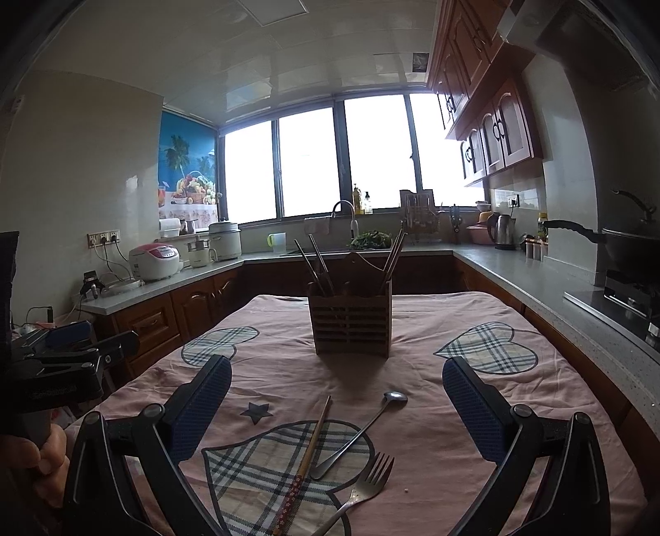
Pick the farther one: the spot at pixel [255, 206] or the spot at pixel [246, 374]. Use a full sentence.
In this photo, of the spot at pixel [255, 206] and the spot at pixel [246, 374], the more distant one is the spot at pixel [255, 206].

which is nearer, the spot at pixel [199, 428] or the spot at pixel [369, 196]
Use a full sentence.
Between the spot at pixel [199, 428] and the spot at pixel [369, 196], the one closer to the camera is the spot at pixel [199, 428].

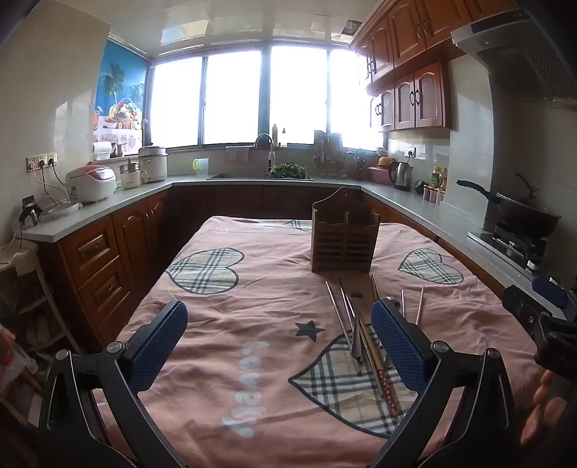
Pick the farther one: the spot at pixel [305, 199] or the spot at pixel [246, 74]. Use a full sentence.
In this photo, of the spot at pixel [305, 199] and the spot at pixel [246, 74], the more distant one is the spot at pixel [246, 74].

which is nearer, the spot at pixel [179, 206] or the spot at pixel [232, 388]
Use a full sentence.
Between the spot at pixel [179, 206] and the spot at pixel [232, 388], the one closer to the camera is the spot at pixel [232, 388].

